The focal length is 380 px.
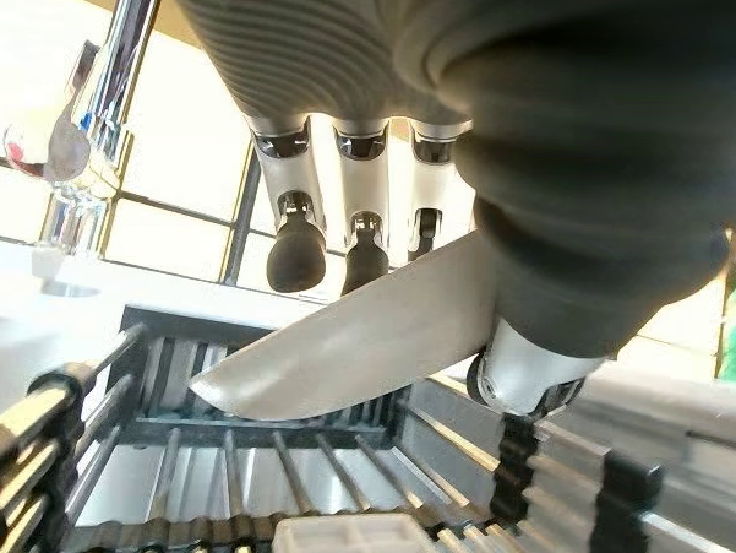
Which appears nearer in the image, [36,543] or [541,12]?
[541,12]

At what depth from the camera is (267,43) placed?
75 mm

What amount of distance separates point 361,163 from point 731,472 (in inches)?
9.48

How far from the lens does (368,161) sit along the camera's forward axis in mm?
143

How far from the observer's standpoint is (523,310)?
8.1cm

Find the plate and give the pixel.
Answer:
(365,335)

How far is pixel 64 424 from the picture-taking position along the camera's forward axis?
12.1cm

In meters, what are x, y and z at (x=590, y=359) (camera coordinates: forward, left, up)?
(0.082, -0.050, -0.019)

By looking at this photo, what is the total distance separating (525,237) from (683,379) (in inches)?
8.92

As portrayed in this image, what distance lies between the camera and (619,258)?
0.060 metres

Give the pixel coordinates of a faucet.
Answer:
(96, 97)

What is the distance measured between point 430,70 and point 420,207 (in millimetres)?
89

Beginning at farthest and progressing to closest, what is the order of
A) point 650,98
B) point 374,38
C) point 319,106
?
point 319,106, point 374,38, point 650,98

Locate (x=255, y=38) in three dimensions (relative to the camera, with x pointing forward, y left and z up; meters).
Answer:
(0.074, 0.020, 0.043)

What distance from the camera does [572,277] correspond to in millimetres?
64

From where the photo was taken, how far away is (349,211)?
0.528 ft

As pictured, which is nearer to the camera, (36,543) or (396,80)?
(396,80)

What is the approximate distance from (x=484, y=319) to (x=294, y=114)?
2.86 inches

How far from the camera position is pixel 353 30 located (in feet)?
0.224
